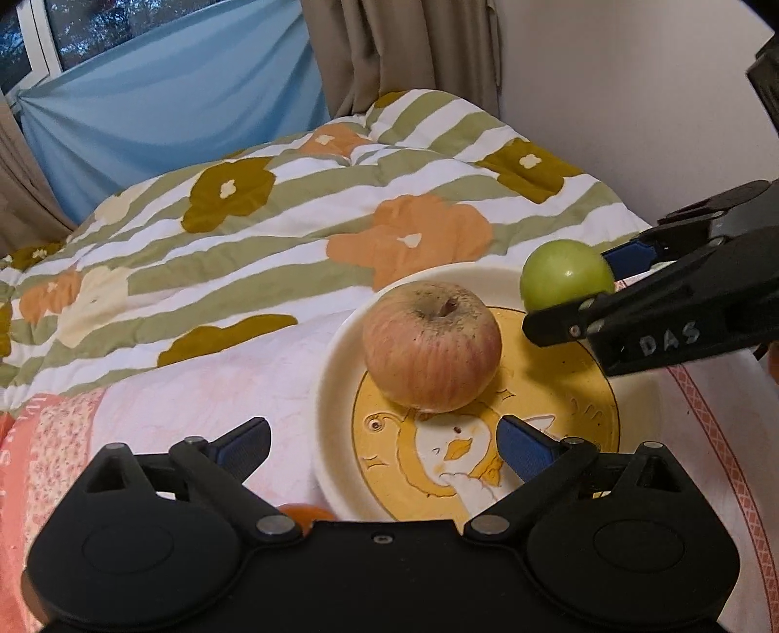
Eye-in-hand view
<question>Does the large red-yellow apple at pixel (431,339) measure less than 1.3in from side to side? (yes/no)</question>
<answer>No</answer>
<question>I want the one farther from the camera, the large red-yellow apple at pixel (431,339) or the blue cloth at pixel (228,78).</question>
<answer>blue cloth</answer>
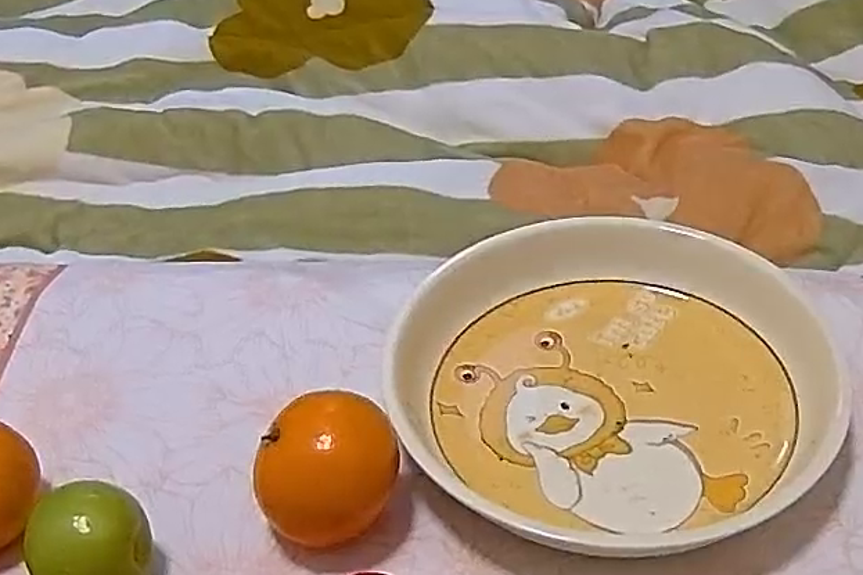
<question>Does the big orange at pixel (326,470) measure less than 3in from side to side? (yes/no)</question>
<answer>Yes</answer>
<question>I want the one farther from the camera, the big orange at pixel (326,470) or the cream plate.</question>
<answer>cream plate</answer>
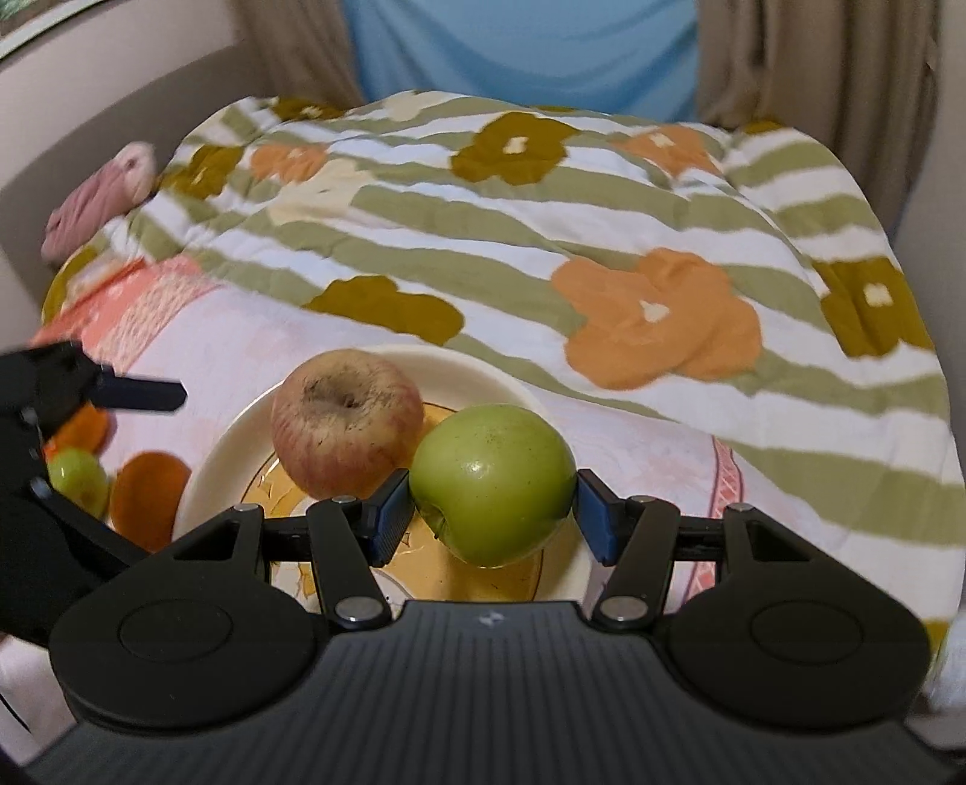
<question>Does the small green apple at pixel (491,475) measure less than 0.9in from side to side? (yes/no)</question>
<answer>No</answer>
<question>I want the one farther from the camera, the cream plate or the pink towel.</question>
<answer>pink towel</answer>
